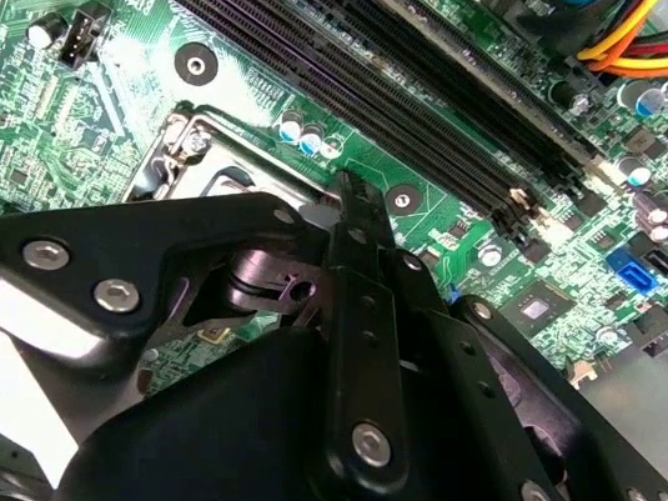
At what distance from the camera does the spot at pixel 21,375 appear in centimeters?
Maybe 6.7 centimetres.
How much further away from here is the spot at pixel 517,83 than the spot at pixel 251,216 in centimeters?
Approximately 2.4 centimetres.
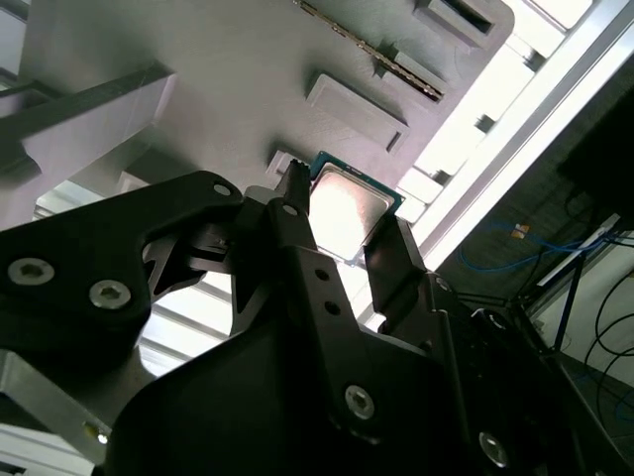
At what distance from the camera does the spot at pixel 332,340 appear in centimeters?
Maybe 7.4 centimetres.
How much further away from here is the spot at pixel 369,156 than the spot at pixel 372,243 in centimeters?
Approximately 7.3 centimetres.
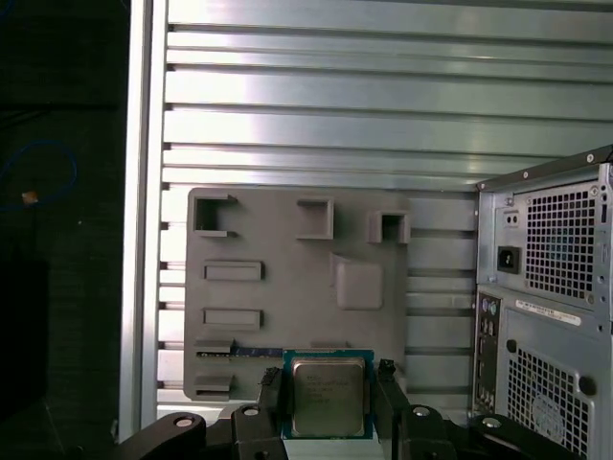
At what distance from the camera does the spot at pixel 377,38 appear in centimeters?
Maybe 38.4 centimetres.
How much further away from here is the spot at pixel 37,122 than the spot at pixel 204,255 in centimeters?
Approximately 83.3 centimetres.
